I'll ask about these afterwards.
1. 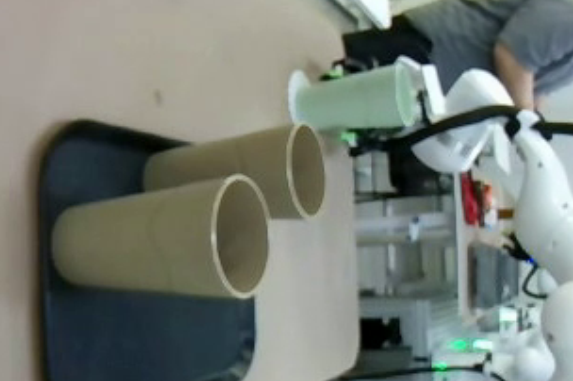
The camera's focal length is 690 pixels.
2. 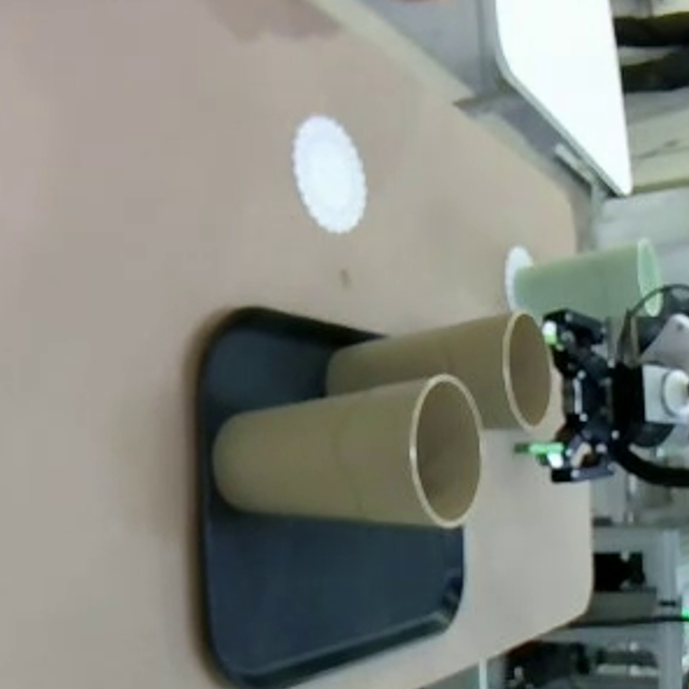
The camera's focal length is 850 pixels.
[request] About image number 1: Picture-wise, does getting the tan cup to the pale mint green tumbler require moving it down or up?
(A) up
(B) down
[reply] (A)
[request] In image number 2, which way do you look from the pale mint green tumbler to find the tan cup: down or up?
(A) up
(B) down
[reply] (B)
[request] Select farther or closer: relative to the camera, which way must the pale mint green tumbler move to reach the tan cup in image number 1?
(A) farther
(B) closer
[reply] (B)
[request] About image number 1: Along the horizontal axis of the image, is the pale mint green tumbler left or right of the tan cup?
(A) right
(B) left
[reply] (A)
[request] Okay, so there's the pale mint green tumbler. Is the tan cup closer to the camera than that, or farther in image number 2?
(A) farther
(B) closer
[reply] (B)
